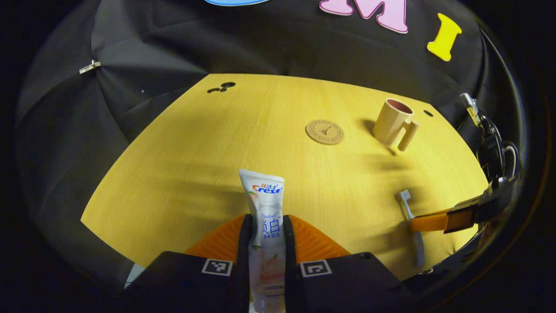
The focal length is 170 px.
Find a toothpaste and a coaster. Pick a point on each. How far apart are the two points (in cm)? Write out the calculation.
Toothpaste: pixel (263, 198), depth ≈ 13.4 cm
Coaster: pixel (324, 132), depth ≈ 39.0 cm
Offset across the image ≈ 15.7 cm
Depth offset = 39.0 - 13.4 = 25.6 cm
Straight-line distance = √(offset across the image² + depth offset²) = √(15.7² + 25.6²) = 30.0 cm
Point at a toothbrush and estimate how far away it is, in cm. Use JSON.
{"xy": [405, 199], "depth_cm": 22.9}
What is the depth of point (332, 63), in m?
0.59
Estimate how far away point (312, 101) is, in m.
0.52
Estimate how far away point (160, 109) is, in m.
0.68
